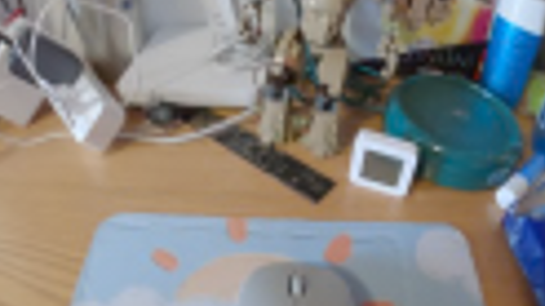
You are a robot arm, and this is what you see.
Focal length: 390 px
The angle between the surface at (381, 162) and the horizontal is 89 deg.
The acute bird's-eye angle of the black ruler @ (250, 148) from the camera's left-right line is 41 deg.
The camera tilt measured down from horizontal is 43 deg.
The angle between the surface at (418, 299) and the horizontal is 1 deg.
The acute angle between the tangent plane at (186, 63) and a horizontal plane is 2 deg.
